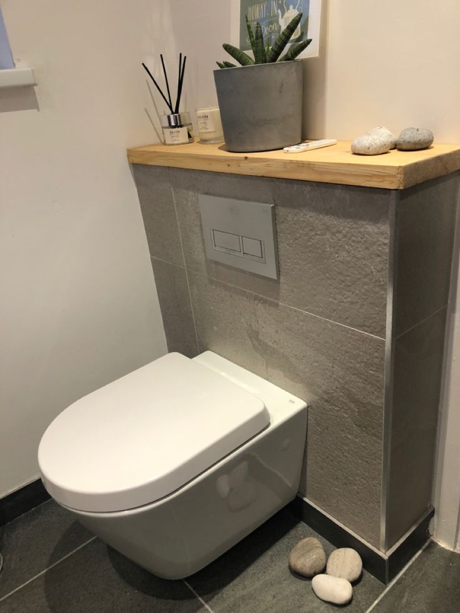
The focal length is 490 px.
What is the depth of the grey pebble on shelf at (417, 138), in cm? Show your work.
Edge pixels: (395, 139), (434, 139)
Physical size ≈ 6.1 cm
Apparent size = 434 − 395 = 39 px
Distance from the camera = focal length × physical size / apparent size = 490 × 6.1 / 39 = 76.6 cm
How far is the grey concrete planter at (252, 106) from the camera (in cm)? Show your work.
Edge pixels: (258, 65), (258, 152)
Physical size ≈ 16.3 cm
Apparent size = 152 − 65 = 87 px
Distance from the camera = focal length × physical size / apparent size = 490 × 16.3 / 87 = 91.8 cm
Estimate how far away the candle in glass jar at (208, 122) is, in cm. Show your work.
Edge pixels: (206, 108), (212, 143)
Physical size ≈ 8.3 cm
Apparent size = √((212 − 206)² + (143 − 108)²) = 36 px
Distance from the camera = focal length × physical size / apparent size = 490 × 8.3 / 36 = 113.0 cm
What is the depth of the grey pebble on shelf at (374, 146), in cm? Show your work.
Edge pixels: (351, 144), (392, 144)
Physical size ≈ 6.6 cm
Apparent size = 392 − 351 = 41 px
Distance from the camera = focal length × physical size / apparent size = 490 × 6.6 / 41 = 78.9 cm
